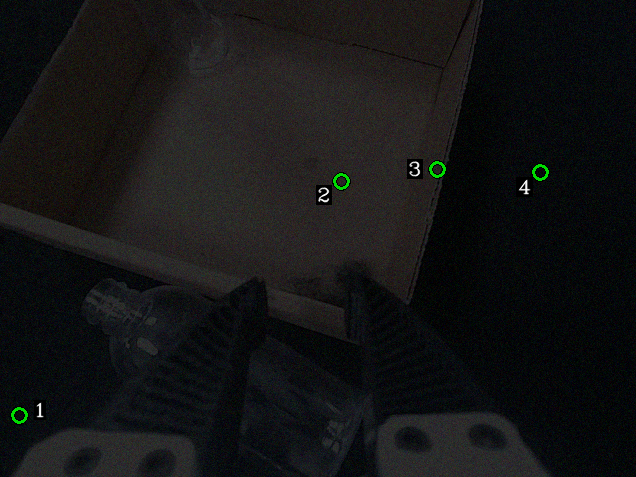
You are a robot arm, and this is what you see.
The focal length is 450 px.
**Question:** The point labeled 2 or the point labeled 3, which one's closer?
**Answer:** The point labeled 3.

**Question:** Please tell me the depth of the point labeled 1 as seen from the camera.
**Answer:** Approx. 19.0 cm.

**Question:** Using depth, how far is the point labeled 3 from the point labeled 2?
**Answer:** Approx. 5.7 cm.

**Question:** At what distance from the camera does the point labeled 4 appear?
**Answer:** Approx. 21.6 cm.

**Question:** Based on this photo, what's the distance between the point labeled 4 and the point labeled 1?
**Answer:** Approx. 25.6 cm.

